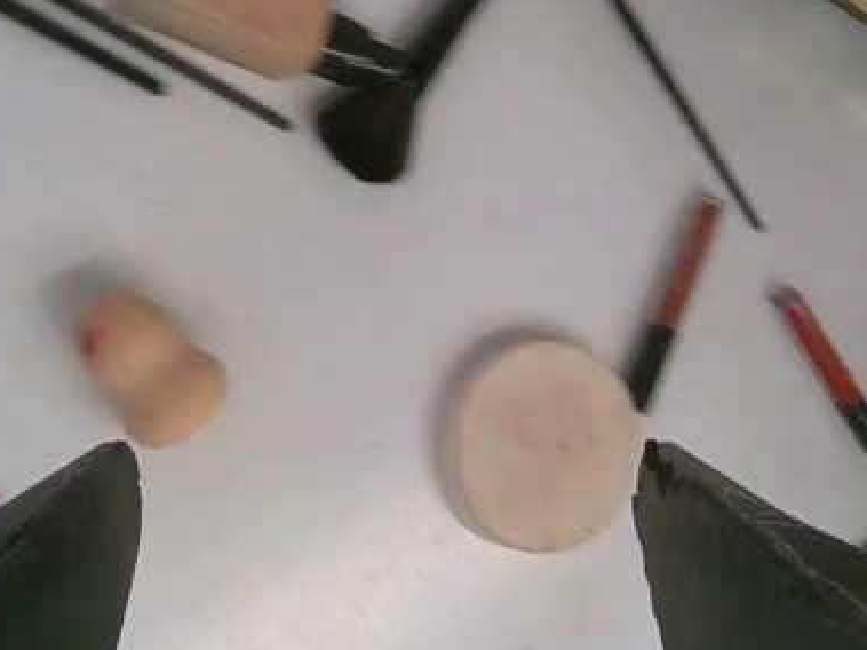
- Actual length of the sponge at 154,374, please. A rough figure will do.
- Roughly 2 inches
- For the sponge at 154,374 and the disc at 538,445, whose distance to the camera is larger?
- The disc
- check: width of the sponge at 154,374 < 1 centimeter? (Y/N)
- N
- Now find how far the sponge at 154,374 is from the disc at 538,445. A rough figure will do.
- Roughly 6 inches
